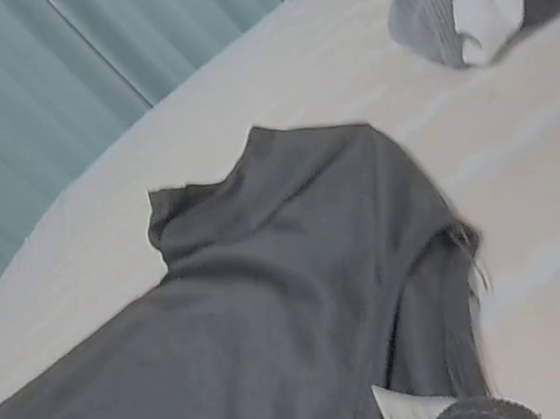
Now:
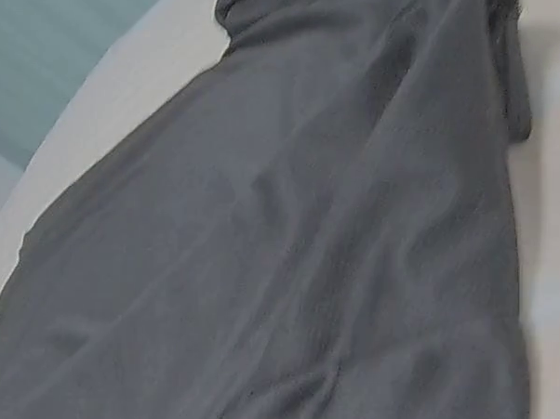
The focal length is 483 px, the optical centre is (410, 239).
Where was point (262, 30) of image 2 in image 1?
[202, 262]
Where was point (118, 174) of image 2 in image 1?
[52, 411]
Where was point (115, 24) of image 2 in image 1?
[67, 166]
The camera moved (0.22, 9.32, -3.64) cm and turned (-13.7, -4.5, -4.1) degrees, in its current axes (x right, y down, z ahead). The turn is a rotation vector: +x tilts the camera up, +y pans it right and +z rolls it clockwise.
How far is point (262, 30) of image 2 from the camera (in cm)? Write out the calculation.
In image 1: (202, 262)
Lens distortion: too large to triangulate
Depth ~ 34.9 cm
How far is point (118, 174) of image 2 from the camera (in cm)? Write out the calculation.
In image 1: (52, 411)
Lens distortion: too large to triangulate
Depth ~ 39.0 cm
